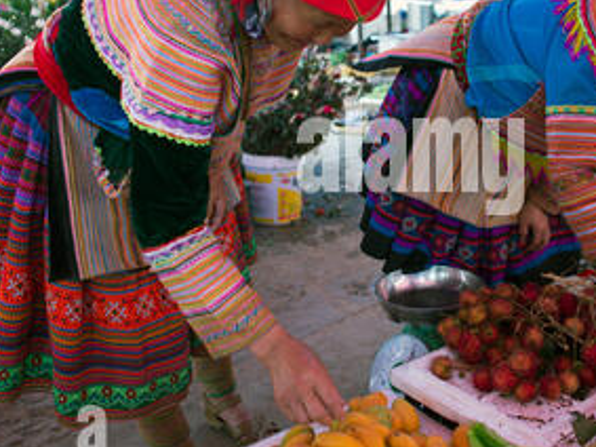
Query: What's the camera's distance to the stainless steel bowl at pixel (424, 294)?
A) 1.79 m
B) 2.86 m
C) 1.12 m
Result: A
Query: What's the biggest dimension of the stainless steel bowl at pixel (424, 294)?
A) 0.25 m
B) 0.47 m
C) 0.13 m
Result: A
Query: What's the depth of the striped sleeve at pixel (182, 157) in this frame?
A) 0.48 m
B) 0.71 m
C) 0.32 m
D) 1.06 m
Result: D
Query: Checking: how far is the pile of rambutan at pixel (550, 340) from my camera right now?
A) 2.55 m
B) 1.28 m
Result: B
